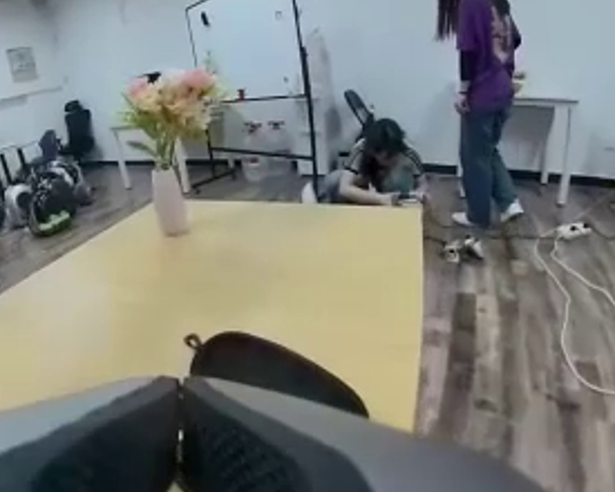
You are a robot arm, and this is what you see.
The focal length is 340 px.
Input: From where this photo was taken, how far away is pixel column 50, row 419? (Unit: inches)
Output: Its depth is about 2.5 in.
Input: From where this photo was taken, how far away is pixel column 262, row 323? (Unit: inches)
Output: Its depth is about 15.5 in.
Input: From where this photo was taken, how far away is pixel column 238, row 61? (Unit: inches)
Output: Its depth is about 98.0 in.
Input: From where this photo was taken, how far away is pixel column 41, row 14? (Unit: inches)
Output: Its depth is about 142.7 in.
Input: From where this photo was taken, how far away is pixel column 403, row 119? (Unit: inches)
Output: Its depth is about 122.7 in.
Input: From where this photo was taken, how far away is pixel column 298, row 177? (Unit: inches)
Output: Its depth is about 137.4 in.
